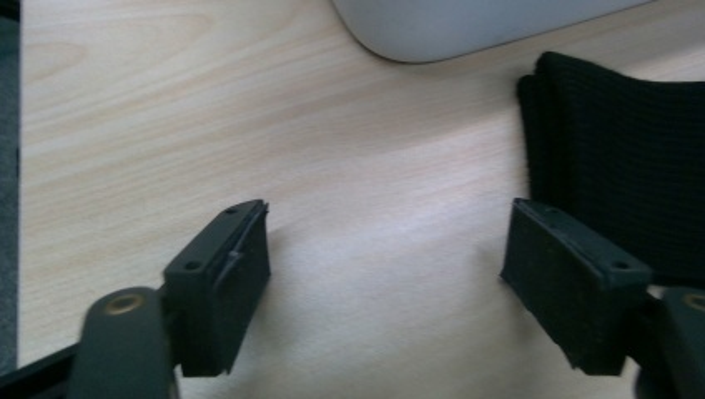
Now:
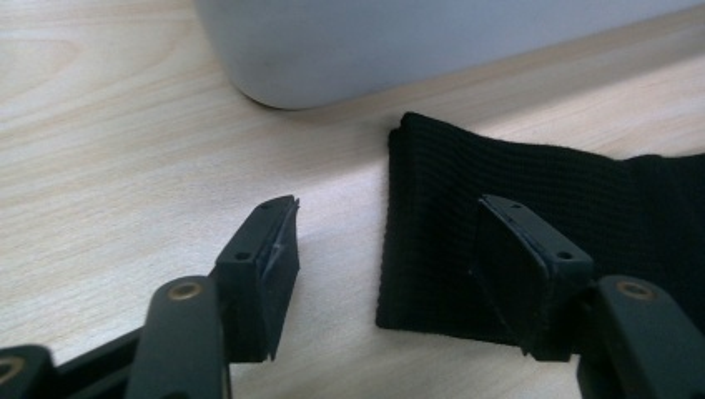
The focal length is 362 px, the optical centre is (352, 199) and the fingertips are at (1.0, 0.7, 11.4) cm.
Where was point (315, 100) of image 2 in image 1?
[443, 49]
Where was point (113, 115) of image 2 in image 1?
[247, 74]
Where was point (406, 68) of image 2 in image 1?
[538, 12]
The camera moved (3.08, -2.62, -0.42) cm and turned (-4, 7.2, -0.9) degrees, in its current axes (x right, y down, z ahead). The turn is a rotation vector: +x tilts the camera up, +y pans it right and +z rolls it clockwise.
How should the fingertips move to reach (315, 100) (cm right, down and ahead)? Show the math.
In image 1: (443, 49)
Lens distortion: small
With the camera's turn undone = (443, 49) rotated by (4, -7.2, 0.9) degrees = (400, 24)
Parallax in x = 400 - 315 = 85 px
Pixels from centre = 400 - 352 = 48 px
Depth = (focal length * move right - pixels from centre * move ahead) / parallax = (362 * 3.08 - 48 * (-0.42)) / 85 = (1114.96 - (-20.16)) / 85 = 1135.12 / 85 = 13.4 cm
Right of the camera = (x - centre x) * depth / focal length = (315 - 352) * 13.4 / 362 = -1.4 cm
Down from the camera = (y - centre y) * depth / focal length = (100 - 199) * 13.4 / 362 = -3.7 cm
Offset = (right, down, depth) - fingertips = (-1.4, -3.7, 13.4) - (1.0, 0.7, 11.4) = (-2.4, -4.4, 2.0) cm
Would closing now pinch that exact spot? no
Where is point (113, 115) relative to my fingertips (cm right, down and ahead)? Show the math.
In image 1: (247, 74)
Lens distortion: small
With the camera's turn undone = (247, 74) rotated by (4, -7.2, 0.9) degrees = (194, 36)
Parallax in x = 194 - 113 = 81 px
Pixels from centre = 194 - 352 = -158 px
Depth = (focal length * move right - pixels from centre * move ahead) / parallax = (362 * 3.08 - (-158) * (-0.42)) / 81 = (1114.96 - 66.36) / 81 = 1048.6 / 81 = 12.9 cm
Right of the camera = (x - centre x) * depth / focal length = (113 - 352) * 12.9 / 362 = -8.5 cm
Down from the camera = (y - centre y) * depth / focal length = (115 - 199) * 12.9 / 362 = -3.0 cm
Offset = (right, down, depth) - fingertips = (-8.5, -3.0, 12.9) - (1.0, 0.7, 11.4) = (-9.5, -3.7, 1.5) cm
Would closing now pinch that exact spot? no
